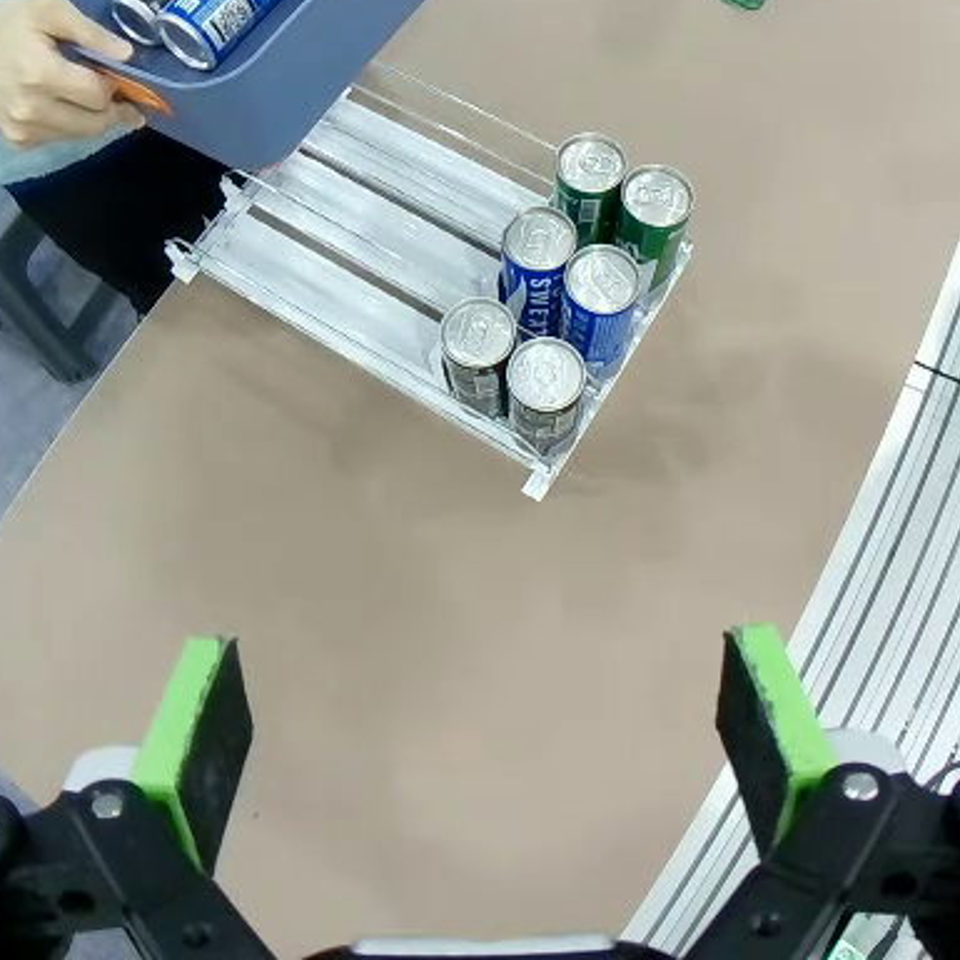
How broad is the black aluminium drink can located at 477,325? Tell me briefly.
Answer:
My estimate is 0.043 meters.
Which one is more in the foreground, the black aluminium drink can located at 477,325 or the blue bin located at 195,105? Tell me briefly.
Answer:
The blue bin is nearer the lens.
